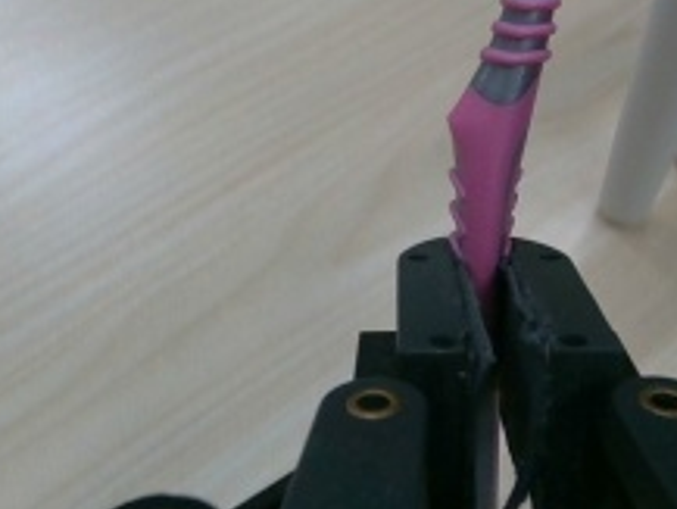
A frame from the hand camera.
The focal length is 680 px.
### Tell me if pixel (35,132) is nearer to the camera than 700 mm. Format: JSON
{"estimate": true}

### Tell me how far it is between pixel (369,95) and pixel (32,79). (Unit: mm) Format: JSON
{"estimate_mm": 139}

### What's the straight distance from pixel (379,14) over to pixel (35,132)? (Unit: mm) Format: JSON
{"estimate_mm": 148}

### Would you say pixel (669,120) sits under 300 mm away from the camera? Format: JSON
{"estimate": true}

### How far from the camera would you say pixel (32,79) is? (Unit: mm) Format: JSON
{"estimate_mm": 294}

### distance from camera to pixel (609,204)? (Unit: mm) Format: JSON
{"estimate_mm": 217}

